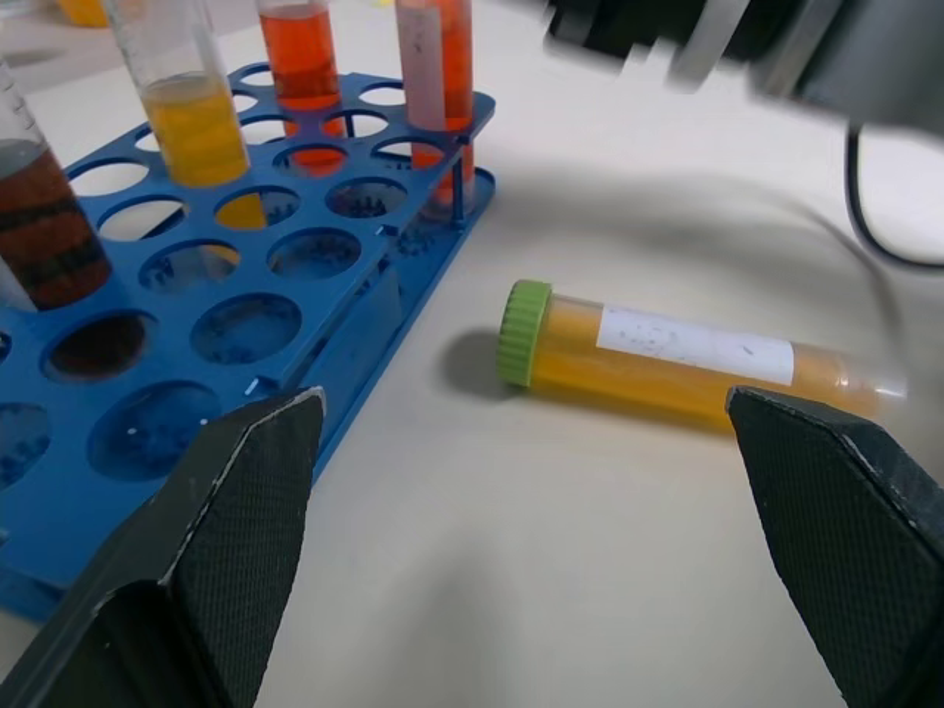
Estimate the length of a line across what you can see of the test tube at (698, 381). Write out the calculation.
Physical size ≈ 3.0 cm
Edge pixels: (689, 421), (711, 328)
Apparent size = √((711 − 689)² + (421 − 328)²) = 96 px
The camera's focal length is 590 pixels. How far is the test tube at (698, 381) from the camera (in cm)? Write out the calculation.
Distance from the camera = focal length × physical size / apparent size = 590 × 3.0 / 96 = 18.4 cm
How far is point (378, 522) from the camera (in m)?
0.16
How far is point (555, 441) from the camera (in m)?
0.18
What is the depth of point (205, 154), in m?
0.20
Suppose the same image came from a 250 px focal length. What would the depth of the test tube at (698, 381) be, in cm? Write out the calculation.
Distance from the camera = focal length × physical size / apparent size = 250 × 3.0 / 96 = 7.8 cm
